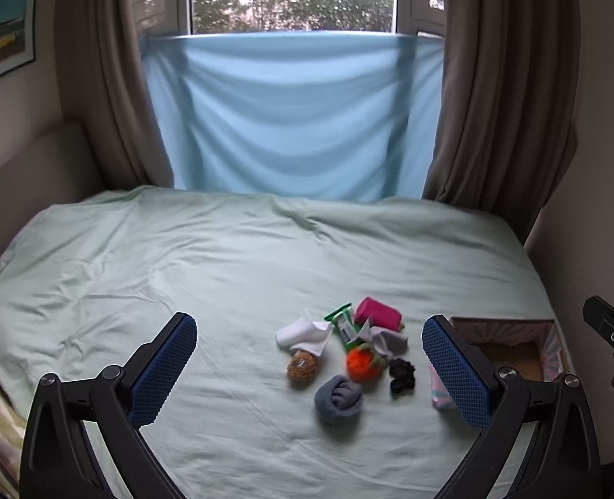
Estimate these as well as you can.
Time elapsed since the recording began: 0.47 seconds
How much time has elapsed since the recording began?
The elapsed time is 0.47 seconds.
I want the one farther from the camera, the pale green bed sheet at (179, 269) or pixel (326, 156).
pixel (326, 156)
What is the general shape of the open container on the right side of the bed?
The open container is rectangular.
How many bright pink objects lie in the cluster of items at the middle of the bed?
There is one bright pink object in the cluster.
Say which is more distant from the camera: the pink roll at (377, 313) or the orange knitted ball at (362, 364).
the pink roll
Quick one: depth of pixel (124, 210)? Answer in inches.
35.3 inches
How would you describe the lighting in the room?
Dim, soft daylight
